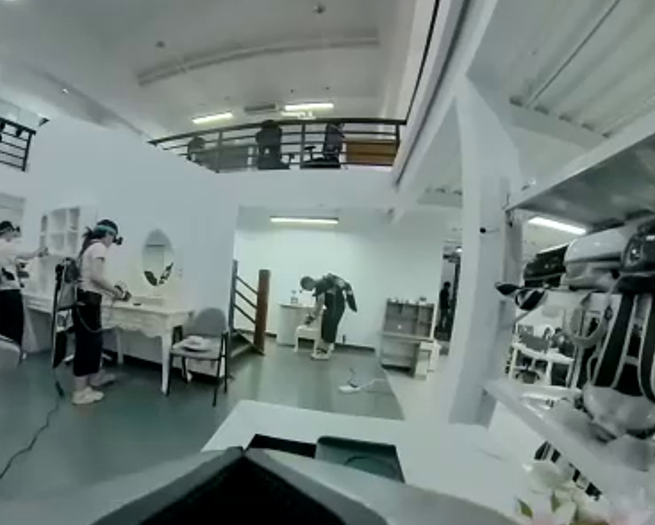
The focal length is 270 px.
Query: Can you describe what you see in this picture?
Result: A bright, white-walled room with a railed upper level, where people stand near white tables and one person bends over at the back, with shelves of gear on the right.
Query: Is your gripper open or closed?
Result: I can't tell from this view
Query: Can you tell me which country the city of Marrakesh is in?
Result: Marrakesh is in Morocco.
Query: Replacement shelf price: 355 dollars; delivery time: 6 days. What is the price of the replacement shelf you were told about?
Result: 355 dollars
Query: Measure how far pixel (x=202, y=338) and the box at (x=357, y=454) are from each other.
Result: 2.15m
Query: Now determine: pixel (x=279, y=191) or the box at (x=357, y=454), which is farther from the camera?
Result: Pixel (x=279, y=191)
